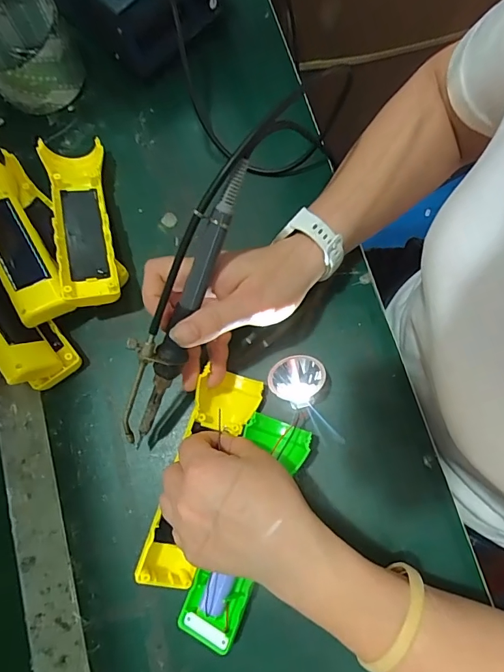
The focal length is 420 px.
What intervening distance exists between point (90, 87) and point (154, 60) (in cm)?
7.5

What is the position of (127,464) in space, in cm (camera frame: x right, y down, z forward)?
(-10.0, 10.5, 34.0)

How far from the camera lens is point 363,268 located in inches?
14.44

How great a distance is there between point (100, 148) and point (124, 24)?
99 millimetres

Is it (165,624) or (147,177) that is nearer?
(165,624)

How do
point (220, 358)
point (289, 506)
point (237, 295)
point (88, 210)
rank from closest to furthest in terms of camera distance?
point (289, 506) < point (237, 295) < point (220, 358) < point (88, 210)

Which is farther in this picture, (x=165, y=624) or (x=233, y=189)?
(x=165, y=624)

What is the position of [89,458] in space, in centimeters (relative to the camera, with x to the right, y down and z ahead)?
(-13.2, 10.1, 34.5)

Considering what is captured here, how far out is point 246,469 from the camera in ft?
0.82

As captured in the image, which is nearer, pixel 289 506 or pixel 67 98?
pixel 289 506

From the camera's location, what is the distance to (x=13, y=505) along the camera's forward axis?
0.34 metres

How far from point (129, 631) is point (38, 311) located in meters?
0.25

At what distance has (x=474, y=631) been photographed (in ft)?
0.71

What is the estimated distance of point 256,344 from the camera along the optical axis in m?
0.36

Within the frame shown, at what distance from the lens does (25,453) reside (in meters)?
0.35

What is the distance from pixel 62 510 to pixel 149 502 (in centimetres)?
6.9

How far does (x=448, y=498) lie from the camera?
0.31 m

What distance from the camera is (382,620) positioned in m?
0.21

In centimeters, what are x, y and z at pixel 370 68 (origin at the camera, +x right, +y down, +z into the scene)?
(18.4, -41.1, 66.9)

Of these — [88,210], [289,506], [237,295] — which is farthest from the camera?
[88,210]

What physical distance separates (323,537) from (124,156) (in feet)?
1.23

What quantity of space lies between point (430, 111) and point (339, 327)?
17.8 cm

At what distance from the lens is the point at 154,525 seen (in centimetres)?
29.9
